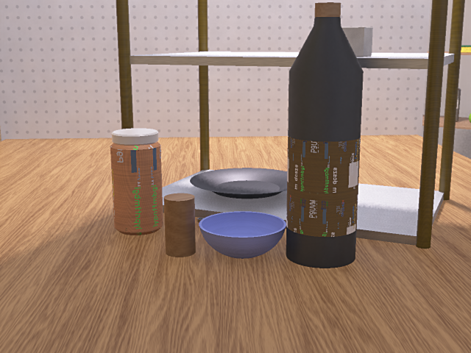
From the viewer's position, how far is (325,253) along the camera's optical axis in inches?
28.65

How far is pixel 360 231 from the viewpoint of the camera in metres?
0.839

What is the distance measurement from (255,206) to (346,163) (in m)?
0.272

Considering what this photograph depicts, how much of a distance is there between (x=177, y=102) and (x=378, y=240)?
96.9cm

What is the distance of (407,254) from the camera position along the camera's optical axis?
2.549 ft

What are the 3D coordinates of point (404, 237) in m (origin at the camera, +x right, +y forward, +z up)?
(0.227, 0.816, -0.082)

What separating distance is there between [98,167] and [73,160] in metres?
0.104

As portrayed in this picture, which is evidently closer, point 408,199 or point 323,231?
point 323,231

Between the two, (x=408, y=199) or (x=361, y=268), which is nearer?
(x=361, y=268)

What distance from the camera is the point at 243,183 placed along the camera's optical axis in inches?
42.83

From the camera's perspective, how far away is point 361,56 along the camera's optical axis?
0.834 meters

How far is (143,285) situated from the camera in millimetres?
683

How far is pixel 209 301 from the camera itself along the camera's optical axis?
0.642 m

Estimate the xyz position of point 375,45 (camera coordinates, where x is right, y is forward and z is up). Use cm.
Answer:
(38.7, 167.3, 36.2)

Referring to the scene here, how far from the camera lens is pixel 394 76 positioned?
5.559 feet

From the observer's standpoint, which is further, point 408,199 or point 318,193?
point 408,199

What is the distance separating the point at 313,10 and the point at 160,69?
446 mm
